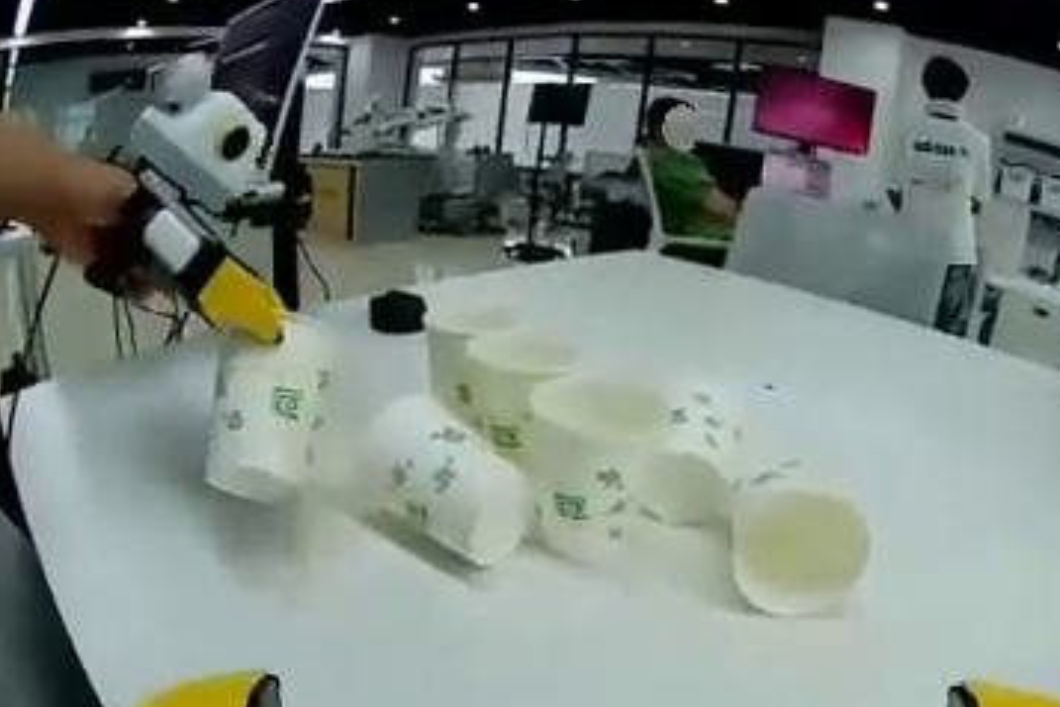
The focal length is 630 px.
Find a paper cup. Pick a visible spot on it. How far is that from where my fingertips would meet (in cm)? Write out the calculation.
Where the fingertips would meet: at (657, 631), depth ≈ 12.8 cm
Paper cup: at (432, 470), depth ≈ 30.5 cm
Forward = object depth - fingertip depth = 30.5 - 12.8 = 17.7 cm
Right of the fingertips ≈ -9.9 cm
Down from the fingertips ≈ -0.8 cm
Distance = √(forward² + right² + down²) = √(17.7² + (-9.9)² + (-0.8)²) = 20.3 cm
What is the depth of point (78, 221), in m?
0.260
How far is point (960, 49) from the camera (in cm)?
377.1
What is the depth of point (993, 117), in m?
3.762
